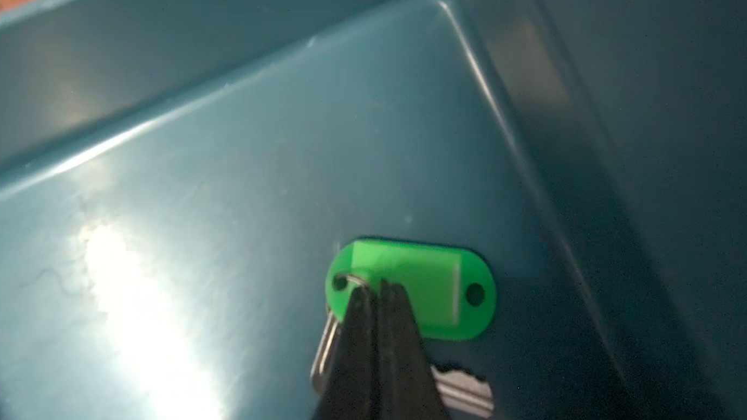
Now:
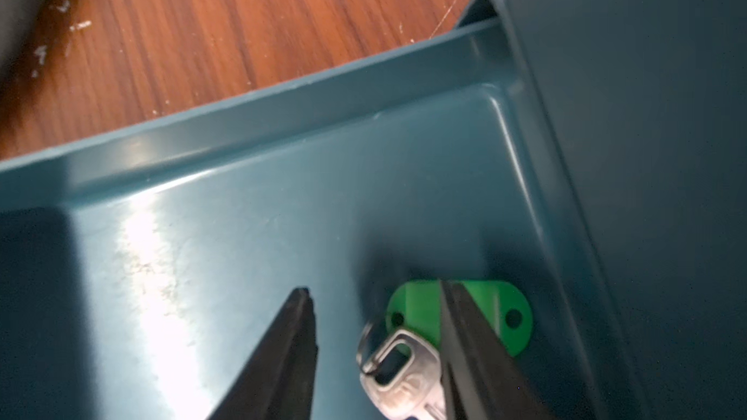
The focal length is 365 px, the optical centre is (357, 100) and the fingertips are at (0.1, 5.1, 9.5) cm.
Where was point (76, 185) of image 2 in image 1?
out of view
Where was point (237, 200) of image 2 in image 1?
[152, 171]
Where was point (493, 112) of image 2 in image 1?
[446, 21]
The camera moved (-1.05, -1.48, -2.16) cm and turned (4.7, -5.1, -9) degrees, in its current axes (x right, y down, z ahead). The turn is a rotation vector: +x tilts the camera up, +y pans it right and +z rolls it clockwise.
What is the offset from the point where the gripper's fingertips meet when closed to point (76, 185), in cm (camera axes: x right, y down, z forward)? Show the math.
Same point in image 1: out of view, so can't triangulate
Depth by eye ≈ 11.4 cm
Right of the camera ≈ -8.8 cm
Down from the camera ≈ 2.5 cm
Offset = (right, down, depth) − fingertips = (-8.8, 2.5, 11.4) − (0.1, 5.1, 9.5) = (-8.9, -2.6, 1.9) cm
Is that point where the fingertips would close? no
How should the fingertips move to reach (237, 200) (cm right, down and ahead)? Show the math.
Same point in image 1: (152, 171)
Lens distortion: small
Without the rotation = (152, 171) rotated by (-4.7, 5.1, 9) degrees = (180, 169)
Disparity in x = 180 − 237 = -57 px
Pixels from centre = 180 − 357 = -177 px
Depth = (focal length × move right − pixels from centre × move ahead) / disparity = (365 × (-1.05) − (-177) × (-2.16)) / (-57) = (-383.25 − 382.32) / (-57) = -765.57 / (-57) = 13.4 cm
Right of the camera ≈ -4.4 cm
Down from the camera ≈ 3.4 cm
Offset = (right, down, depth) − fingertips = (-4.4, 3.4, 13.4) − (0.1, 5.1, 9.5) = (-4.5, -1.7, 3.9) cm
Is that point where the fingertips would close? no
